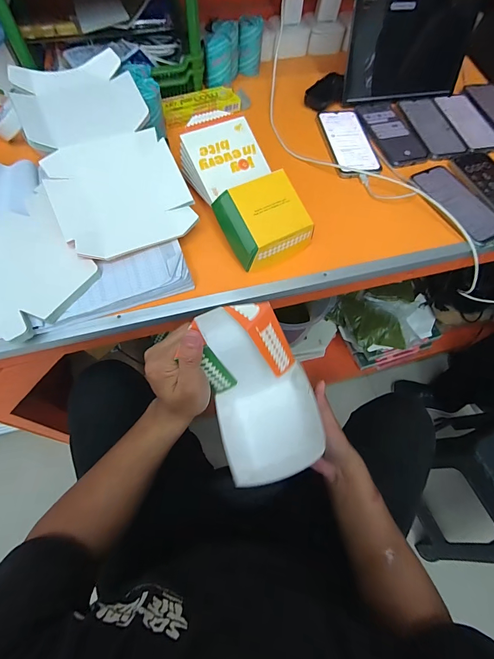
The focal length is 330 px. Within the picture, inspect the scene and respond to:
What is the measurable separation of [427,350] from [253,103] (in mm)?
986

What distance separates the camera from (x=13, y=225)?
50.1 cm

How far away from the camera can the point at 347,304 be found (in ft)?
3.433

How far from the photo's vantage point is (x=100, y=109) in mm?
493

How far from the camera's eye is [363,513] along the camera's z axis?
0.418 metres

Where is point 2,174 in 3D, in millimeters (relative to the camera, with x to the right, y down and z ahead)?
(-372, -236, 507)

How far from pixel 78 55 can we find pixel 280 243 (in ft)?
1.728

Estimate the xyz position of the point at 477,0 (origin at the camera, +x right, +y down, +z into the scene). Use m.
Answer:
(0.410, -0.585, 0.592)

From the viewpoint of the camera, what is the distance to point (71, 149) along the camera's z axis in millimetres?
469

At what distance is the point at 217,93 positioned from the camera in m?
0.630

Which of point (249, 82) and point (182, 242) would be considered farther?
point (249, 82)

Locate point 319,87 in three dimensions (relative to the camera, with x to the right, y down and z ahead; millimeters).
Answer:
(143, -476, 655)

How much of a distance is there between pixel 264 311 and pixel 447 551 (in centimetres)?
109.1

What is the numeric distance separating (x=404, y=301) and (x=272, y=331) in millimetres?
880

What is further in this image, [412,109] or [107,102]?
[412,109]

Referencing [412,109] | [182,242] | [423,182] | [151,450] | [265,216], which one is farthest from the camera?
[412,109]

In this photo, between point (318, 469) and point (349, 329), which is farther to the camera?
point (349, 329)

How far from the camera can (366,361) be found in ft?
3.553

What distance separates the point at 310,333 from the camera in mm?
1076

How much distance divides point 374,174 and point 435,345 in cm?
85.2

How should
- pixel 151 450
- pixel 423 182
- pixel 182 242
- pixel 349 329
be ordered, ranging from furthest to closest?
pixel 349 329
pixel 423 182
pixel 182 242
pixel 151 450

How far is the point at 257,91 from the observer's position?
0.672m

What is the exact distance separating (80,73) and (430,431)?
33.37 inches
